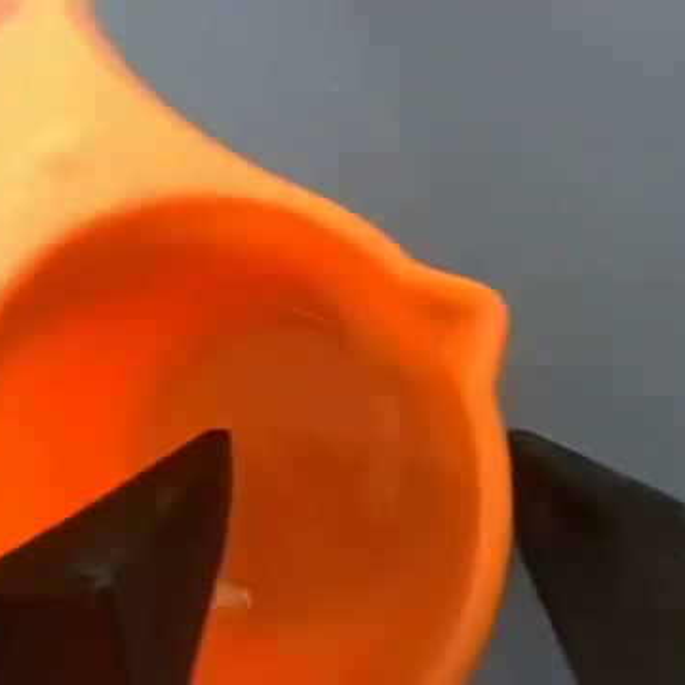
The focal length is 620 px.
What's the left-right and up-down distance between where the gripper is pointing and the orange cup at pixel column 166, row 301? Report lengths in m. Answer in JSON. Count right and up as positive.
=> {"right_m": -0.037, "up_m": 0.025}
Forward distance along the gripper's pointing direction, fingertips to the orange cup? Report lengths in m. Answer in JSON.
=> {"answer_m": 0.013}
